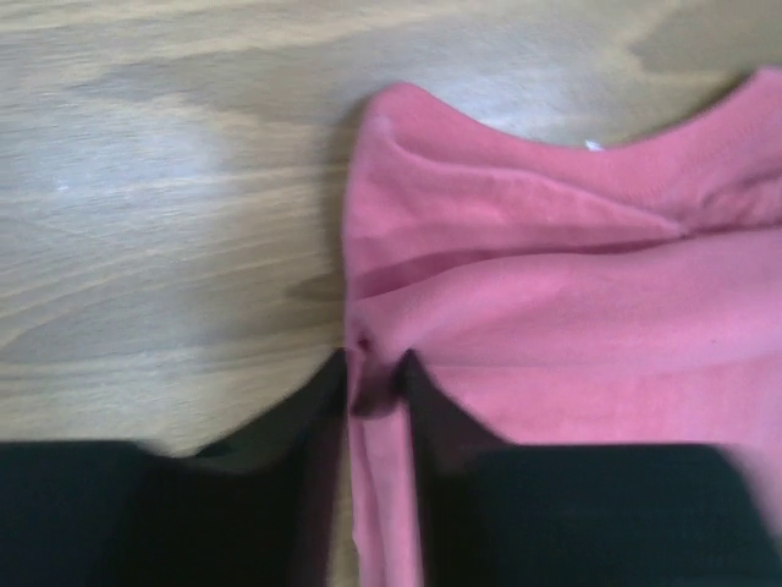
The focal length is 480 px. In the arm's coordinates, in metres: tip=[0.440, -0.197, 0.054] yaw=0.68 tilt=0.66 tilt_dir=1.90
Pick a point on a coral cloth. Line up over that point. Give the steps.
Coral cloth: at (588, 296)
Going straight down, the gripper lands at: (368, 351)
Offset right in the picture ≈ 0.083 m
Offset up in the picture ≈ 0.012 m
Picture right, in the arm's axes = (cos(yaw), sin(yaw)) = (cos(0.68), sin(0.68)) = (0.778, 0.629)
Picture up, in the arm's axes = (-sin(yaw), cos(yaw)) = (-0.629, 0.778)
Move = offset right * picture right + offset up * picture up = 0.083 * (0.778, 0.629) + 0.012 * (-0.629, 0.778) = (0.057, 0.062) m
Goal = tip + move = (0.440, -0.197) + (0.057, 0.062) = (0.497, -0.135) m
Distance to move = sqrt(0.057^2 + 0.062^2) = 0.084 m
Lined up to begin with (within 0.02 m)? 0.084 >= 0.02, so no
